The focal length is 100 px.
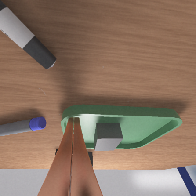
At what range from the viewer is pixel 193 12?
0.059 metres

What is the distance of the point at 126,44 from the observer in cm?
6.7

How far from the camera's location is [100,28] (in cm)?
5.8

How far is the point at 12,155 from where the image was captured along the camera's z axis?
0.893 ft

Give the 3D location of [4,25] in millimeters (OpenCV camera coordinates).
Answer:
(-45, -34, 42)

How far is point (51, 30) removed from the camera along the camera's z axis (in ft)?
0.179

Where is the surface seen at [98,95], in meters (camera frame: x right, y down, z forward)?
(-0.001, -0.002, 0.101)

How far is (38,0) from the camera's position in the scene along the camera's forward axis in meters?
0.045

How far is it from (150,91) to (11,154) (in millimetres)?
388

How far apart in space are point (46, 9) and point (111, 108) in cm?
9.5

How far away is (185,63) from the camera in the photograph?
8.3cm

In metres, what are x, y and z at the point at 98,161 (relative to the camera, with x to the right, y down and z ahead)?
(-0.004, 0.261, 0.404)

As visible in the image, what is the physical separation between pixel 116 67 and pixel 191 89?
3.16 inches

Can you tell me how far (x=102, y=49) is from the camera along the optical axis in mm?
67

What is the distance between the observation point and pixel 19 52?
0.199 ft
